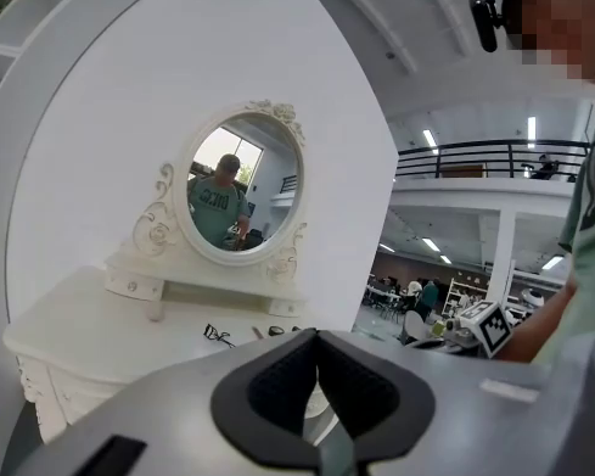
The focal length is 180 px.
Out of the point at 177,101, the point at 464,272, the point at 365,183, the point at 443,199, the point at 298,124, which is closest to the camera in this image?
the point at 177,101

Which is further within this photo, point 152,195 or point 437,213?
point 437,213

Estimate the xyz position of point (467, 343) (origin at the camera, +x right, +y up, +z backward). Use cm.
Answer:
(25.0, -15.9, -18.5)

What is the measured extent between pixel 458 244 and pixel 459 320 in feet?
18.765

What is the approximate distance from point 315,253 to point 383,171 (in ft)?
2.863

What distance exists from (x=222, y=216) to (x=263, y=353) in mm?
696

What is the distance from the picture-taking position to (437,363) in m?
0.057

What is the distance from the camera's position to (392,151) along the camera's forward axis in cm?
132.0

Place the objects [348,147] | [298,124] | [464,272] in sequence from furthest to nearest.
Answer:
[464,272]
[348,147]
[298,124]

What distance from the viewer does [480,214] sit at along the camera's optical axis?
2.217 metres

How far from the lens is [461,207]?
2.253 metres

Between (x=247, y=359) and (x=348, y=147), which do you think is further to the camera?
(x=348, y=147)

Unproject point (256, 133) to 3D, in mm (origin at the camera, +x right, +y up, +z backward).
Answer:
(-180, 446, -720)

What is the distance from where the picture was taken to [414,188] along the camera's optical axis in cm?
292.2

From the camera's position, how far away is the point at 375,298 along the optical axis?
6.210 metres

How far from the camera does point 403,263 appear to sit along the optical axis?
631.4 centimetres

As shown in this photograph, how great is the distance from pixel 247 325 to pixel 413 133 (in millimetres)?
6496

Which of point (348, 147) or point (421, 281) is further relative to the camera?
point (421, 281)

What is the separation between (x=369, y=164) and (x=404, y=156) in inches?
133.09

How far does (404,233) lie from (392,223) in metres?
0.683

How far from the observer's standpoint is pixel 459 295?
515.1 centimetres

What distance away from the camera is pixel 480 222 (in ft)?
7.926

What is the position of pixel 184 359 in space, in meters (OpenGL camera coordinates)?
(-0.242, -0.254, -0.315)
